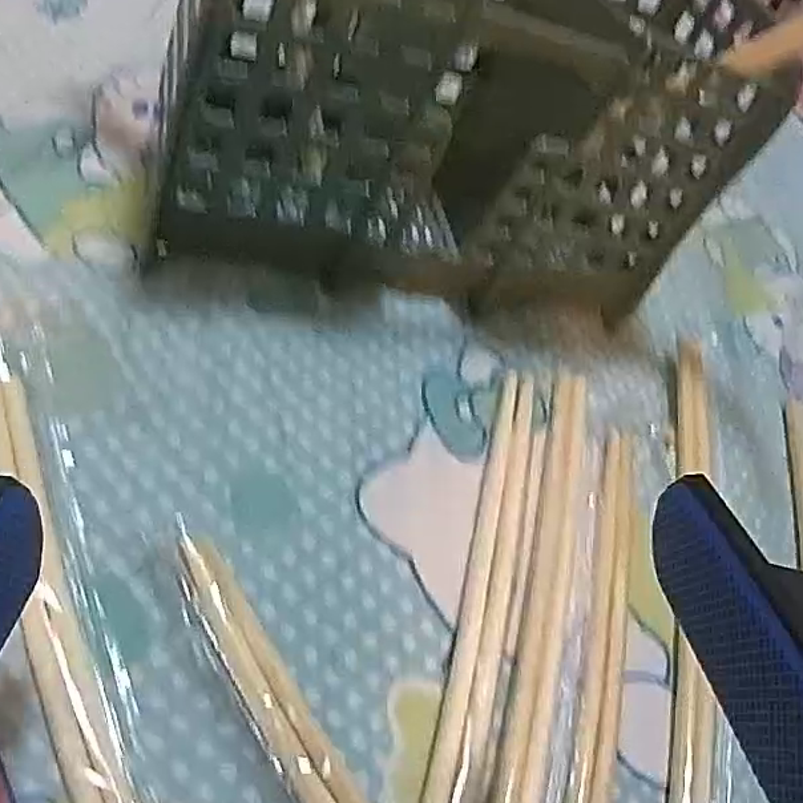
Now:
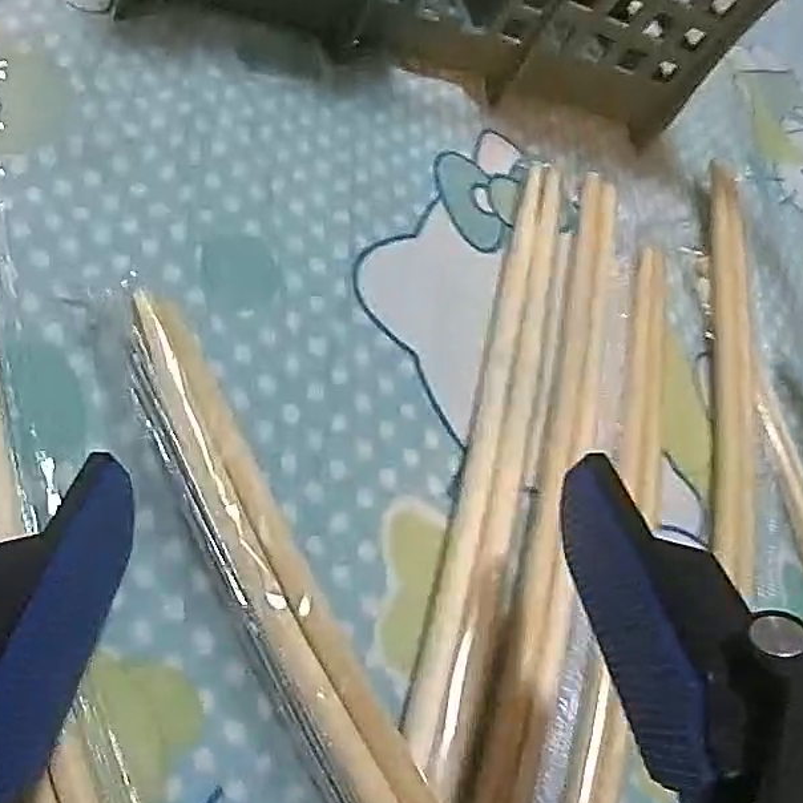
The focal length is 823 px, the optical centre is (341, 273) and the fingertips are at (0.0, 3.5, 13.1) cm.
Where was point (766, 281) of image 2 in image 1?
[731, 440]
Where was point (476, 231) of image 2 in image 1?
[460, 442]
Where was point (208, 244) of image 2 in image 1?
[235, 483]
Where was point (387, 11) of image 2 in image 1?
[373, 251]
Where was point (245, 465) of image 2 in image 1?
[274, 662]
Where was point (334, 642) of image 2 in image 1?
[351, 792]
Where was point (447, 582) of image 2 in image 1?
[443, 738]
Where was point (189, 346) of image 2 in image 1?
[224, 569]
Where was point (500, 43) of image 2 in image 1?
[475, 266]
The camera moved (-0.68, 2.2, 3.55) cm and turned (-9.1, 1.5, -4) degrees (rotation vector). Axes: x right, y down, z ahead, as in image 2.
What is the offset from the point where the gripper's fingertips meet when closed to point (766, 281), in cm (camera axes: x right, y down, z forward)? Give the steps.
In image 1: (731, 440)
Lens distortion: significant, but it mostly cancels in the depth
Without the rotation = (731, 440) rotated by (9.1, -1.5, 4) degrees = (689, 331)
Disparity in x = 689 - 766 = -77 px
Pixels from centre = 689 - 341 = 348 px
Depth = (focal length × move right - pixels from centre × move ahead) / disparity = (823 × (-0.68) - 348 × 3.55) / (-77) = (-559.64 - 1235.4) / (-77) = -1795.04 / (-77) = 23.3 cm
Right of the camera ≈ 13.3 cm
Down from the camera ≈ 0.2 cm
From the fingertips = (right, down, depth) - fingertips = (13.3, 0.2, 23.3) - (0.0, 3.5, 13.1) = (13.3, -3.3, 10.2) cm
Between the fingers? no
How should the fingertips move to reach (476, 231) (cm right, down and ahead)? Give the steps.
In image 1: (460, 442)
Lens distortion: small
Without the rotation = (460, 442) rotated by (9.1, -1.5, 4) degrees = (429, 316)
Disparity in y = 316 - 231 = 85 px
Pixels from centre = 316 - 273 = 43 px
Depth = (focal length × move down - pixels from centre × move ahead) / disparity = (823 × 2.2 - 43 × 3.55) / 85 = (1810.6 - 152.65) / 85 = 1657.95 / 85 = 19.5 cm
Right of the camera = (x - centre x) × depth / focal length = (476 - 341) × 19.5 / 823 = 3.2 cm
Down from the camera = (y - centre y) × depth / focal length = (231 - 273) × 19.5 / 823 = -1.0 cm
From the fingertips = (right, down, depth) - fingertips = (3.2, -1.0, 19.5) - (0.0, 3.5, 13.1) = (3.2, -4.5, 6.4) cm
Between the fingers? no
